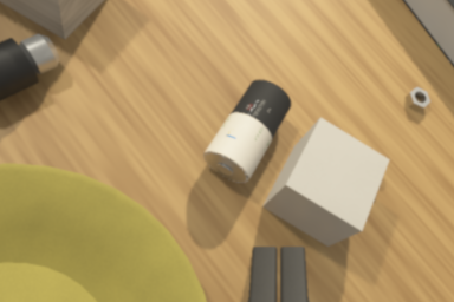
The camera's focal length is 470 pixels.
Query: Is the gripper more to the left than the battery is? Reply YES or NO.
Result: NO
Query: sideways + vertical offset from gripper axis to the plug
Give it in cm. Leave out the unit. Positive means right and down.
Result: -13, -3
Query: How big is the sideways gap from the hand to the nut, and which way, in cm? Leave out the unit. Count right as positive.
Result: 9
